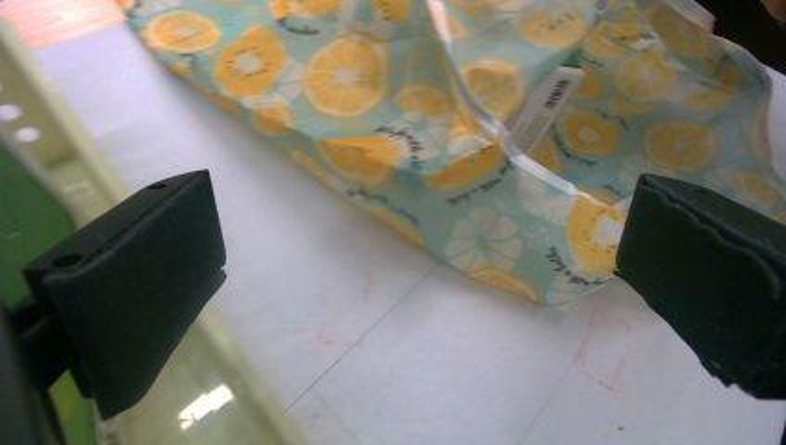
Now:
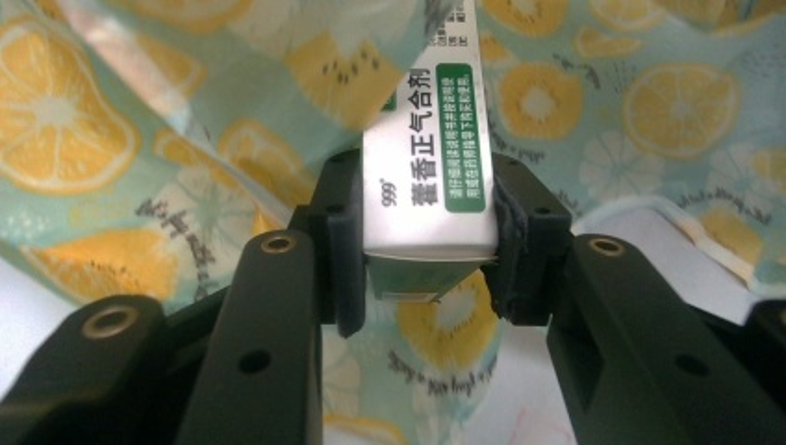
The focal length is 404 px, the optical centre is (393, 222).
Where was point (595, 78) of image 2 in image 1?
[625, 124]
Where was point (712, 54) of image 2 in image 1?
[697, 115]
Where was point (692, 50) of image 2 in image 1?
[684, 113]
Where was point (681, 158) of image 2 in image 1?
[684, 173]
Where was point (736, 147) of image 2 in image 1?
[719, 170]
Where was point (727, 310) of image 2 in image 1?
hidden
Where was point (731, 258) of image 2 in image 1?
hidden
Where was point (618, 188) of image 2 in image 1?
hidden
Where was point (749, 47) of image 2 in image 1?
[718, 112]
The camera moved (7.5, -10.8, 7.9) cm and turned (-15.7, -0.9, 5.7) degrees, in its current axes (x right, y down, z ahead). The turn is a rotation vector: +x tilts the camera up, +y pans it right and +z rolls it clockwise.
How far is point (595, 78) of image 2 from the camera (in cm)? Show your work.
Match in image 1: (625, 124)
Lens distortion: small
Without the rotation = (625, 124) rotated by (15.7, 0.9, -5.7) degrees = (645, -34)
Disparity in y = -34 - 78 = -112 px
Pixels from centre = -34 - 222 = -256 px
Depth = (focal length * move down - pixels from centre * move ahead) / disparity = (404 * (-10.8) - (-256) * 7.9) / (-112) = (-4363.2 - (-2022.4)) / (-112) = -2340.8 / (-112) = 20.9 cm
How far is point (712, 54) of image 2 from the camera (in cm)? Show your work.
Match in image 1: (697, 115)
Lens distortion: small
Without the rotation = (697, 115) rotated by (15.7, 0.9, -5.7) degrees = (729, -55)
Disparity in y = -55 - 54 = -109 px
Pixels from centre = -55 - 222 = -277 px
Depth = (focal length * move down - pixels from centre * move ahead) / disparity = (404 * (-10.8) - (-277) * 7.9) / (-109) = (-4363.2 - (-2188.3)) / (-109) = -2174.9 / (-109) = 20.0 cm
